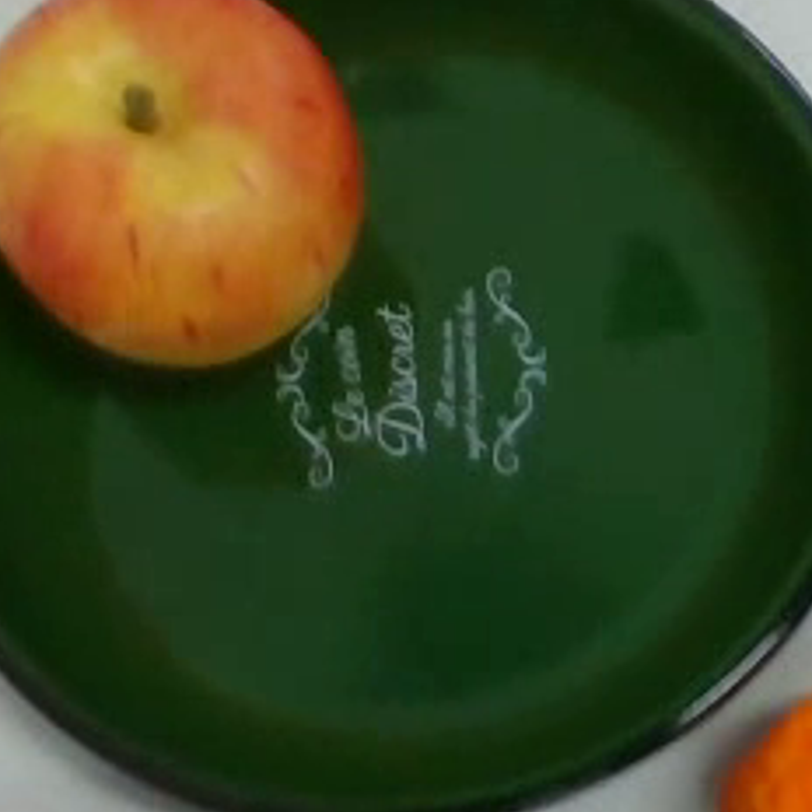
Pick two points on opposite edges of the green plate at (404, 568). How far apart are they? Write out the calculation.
Real span ≈ 22.0 cm
Edge pixels: (39, 706), (764, 57)
Span in pixels = √((764 - 39)² + (706 - 57)²) = 973 px
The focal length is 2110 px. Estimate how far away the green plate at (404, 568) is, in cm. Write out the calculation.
Distance = focal length × real span / span in pixels = 2110 × 22.0 / 973 = 47.7 cm
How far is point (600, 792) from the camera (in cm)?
46.9
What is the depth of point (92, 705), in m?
0.455
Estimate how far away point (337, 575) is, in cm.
48.2
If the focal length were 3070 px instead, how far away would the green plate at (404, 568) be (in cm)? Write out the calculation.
Distance = focal length × real span / span in pixels = 3070 × 22.0 / 973 = 69.4 cm
